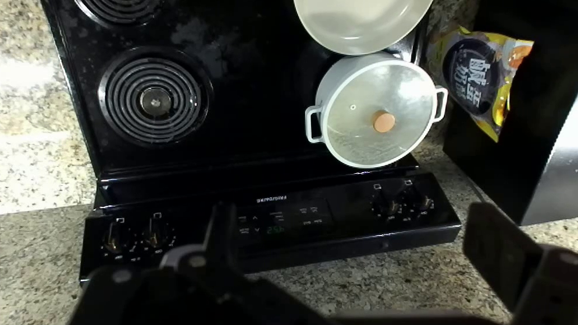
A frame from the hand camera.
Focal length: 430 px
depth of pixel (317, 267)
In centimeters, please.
88.9
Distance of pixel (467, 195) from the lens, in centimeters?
107.0
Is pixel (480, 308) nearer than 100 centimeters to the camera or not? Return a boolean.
true
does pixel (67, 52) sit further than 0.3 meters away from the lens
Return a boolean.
true
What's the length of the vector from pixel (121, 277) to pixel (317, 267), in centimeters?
81.7
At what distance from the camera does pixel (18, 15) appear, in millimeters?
776
